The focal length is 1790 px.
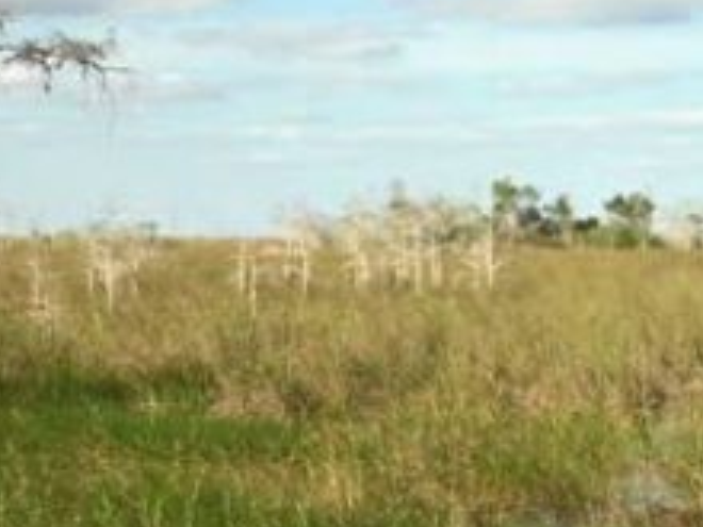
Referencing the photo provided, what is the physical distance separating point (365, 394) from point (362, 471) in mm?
6335

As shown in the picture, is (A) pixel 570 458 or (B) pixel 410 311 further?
(B) pixel 410 311

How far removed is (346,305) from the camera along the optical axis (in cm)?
3236

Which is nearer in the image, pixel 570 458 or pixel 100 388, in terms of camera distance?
pixel 570 458

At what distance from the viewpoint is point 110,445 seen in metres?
16.8

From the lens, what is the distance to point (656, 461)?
16473mm

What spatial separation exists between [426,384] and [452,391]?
102 cm

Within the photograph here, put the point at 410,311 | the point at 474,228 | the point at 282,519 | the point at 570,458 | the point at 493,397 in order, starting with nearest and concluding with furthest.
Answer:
the point at 282,519 < the point at 570,458 < the point at 493,397 < the point at 410,311 < the point at 474,228

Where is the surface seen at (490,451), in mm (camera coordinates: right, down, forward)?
(1223, 1675, 16223)

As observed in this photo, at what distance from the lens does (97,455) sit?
16.3m

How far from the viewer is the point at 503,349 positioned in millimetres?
24075

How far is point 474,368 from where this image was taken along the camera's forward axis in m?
22.5

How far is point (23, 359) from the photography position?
78.6 ft

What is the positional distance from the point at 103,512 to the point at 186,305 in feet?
61.7

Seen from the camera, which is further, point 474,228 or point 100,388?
point 474,228

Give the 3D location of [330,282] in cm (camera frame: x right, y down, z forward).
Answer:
(-68, 60, 5700)

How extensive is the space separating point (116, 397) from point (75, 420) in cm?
306

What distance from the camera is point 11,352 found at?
24432mm

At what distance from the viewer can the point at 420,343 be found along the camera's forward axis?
82.4 ft

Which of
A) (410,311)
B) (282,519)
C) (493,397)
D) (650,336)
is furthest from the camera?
(410,311)

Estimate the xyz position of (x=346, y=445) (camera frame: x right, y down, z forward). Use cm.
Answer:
(-6, 172, 1706)

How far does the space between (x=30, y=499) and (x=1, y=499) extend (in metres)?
0.46

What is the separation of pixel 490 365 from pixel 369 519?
9418mm
